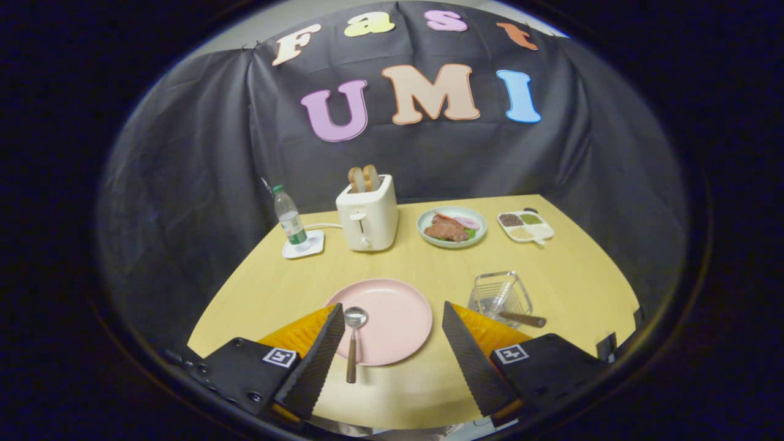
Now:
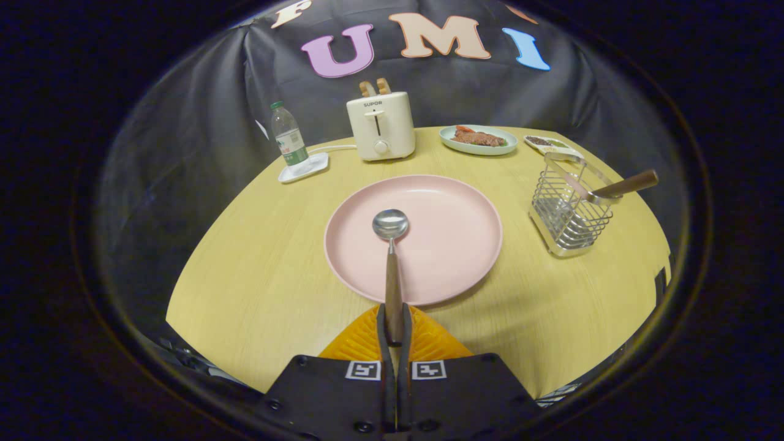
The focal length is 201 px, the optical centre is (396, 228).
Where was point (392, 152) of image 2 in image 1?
[374, 246]
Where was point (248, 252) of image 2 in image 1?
[263, 317]
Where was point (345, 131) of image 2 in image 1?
hidden
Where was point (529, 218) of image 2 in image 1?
hidden
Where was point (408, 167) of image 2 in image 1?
[385, 259]
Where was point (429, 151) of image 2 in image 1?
[406, 241]
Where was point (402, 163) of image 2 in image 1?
[381, 255]
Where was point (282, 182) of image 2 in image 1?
[285, 257]
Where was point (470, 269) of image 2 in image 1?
[405, 353]
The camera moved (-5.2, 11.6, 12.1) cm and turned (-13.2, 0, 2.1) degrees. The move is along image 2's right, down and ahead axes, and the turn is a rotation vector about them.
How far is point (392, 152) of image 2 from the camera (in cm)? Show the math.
In image 1: (374, 246)
Lens distortion: too large to triangulate
Depth ≈ 39.0 cm
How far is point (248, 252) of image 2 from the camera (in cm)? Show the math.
In image 1: (263, 317)
Lens distortion: too large to triangulate
Depth ≈ 26.5 cm
